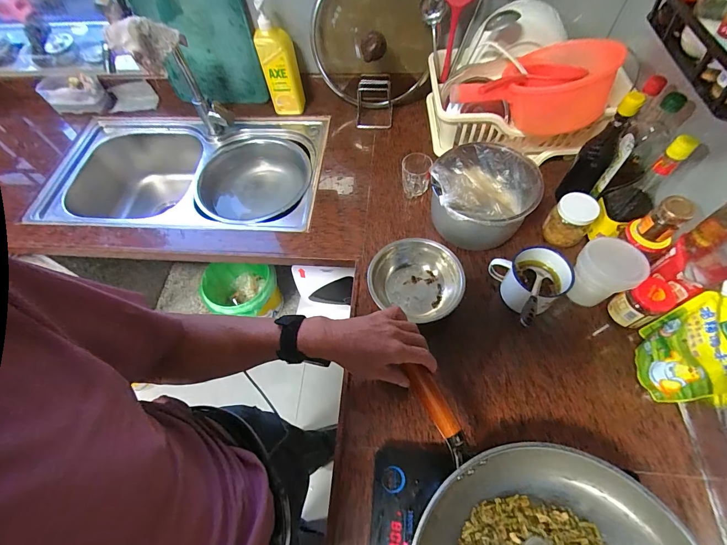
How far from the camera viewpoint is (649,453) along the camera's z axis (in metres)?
0.557

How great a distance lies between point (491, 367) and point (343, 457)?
1.021 ft

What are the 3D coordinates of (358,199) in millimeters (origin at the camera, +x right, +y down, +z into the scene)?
(-12, -180, 851)

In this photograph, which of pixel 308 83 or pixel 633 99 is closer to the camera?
pixel 633 99

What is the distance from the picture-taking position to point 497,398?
614 mm

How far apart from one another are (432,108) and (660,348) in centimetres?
74.1

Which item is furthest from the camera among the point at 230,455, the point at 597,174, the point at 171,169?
the point at 171,169

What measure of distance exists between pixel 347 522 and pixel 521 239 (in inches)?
25.00

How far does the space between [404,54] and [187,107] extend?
2.219 ft

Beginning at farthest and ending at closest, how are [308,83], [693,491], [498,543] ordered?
[308,83]
[693,491]
[498,543]

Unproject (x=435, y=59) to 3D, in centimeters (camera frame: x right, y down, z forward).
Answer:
(18.0, -53.4, 86.5)

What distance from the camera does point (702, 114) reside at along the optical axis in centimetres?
60.7

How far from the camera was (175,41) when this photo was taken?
799 mm

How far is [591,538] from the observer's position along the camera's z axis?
45.7cm

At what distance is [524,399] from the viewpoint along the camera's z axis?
0.607m

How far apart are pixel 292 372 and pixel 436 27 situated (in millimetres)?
1168

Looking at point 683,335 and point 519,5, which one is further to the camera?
point 519,5

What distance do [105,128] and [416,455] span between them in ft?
4.109

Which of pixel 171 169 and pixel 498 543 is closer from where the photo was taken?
pixel 498 543

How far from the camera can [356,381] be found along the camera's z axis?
0.621 m

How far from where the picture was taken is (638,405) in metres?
0.593

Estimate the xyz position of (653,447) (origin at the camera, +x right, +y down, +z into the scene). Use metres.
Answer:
(0.472, 0.284, 0.561)

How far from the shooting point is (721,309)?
1.641ft
